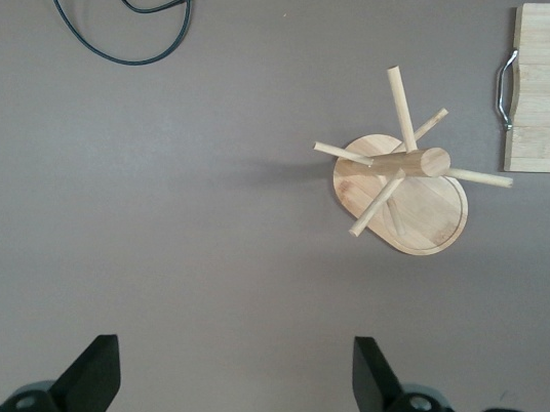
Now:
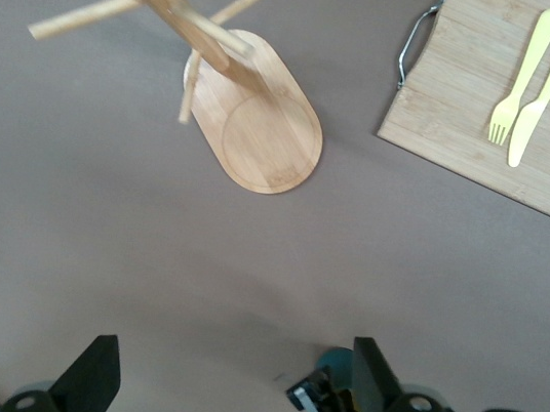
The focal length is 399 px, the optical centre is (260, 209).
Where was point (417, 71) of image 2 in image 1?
[519, 111]
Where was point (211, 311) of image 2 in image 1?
[425, 364]
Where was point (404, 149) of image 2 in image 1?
[529, 172]
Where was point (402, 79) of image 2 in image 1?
[508, 121]
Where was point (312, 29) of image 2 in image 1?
[419, 111]
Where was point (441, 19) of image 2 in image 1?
[522, 67]
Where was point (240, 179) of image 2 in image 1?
[412, 250]
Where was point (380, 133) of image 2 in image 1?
[509, 169]
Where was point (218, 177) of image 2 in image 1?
[389, 255]
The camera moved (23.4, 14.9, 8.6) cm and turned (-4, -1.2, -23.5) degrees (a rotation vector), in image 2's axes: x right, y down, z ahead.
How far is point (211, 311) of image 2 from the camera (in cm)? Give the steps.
Match in image 1: (425, 364)
Lens distortion: small
Without the rotation = (425, 364) rotated by (4, 1.2, 23.5) degrees = (361, 387)
Parallax in x = 361 - 211 = 150 px
Pixels from centre = 361 - 260 = 101 px
Depth = (focal length * move right - pixels from centre * move ahead) / parallax = (399 * 23.4 - 101 * 8.6) / 150 = (9336.6 - 868.6) / 150 = 8468 / 150 = 56.5 cm
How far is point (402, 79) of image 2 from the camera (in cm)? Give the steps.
Match in image 1: (508, 121)
Lens distortion: small
Without the rotation = (508, 121) rotated by (4, 1.2, 23.5) degrees = (542, 202)
Parallax in x = 542 - 402 = 140 px
Pixels from centre = 542 - 260 = 282 px
Depth = (focal length * move right - pixels from centre * move ahead) / parallax = (399 * 23.4 - 282 * 8.6) / 140 = (9336.6 - 2425.2) / 140 = 6911.4 / 140 = 49.4 cm
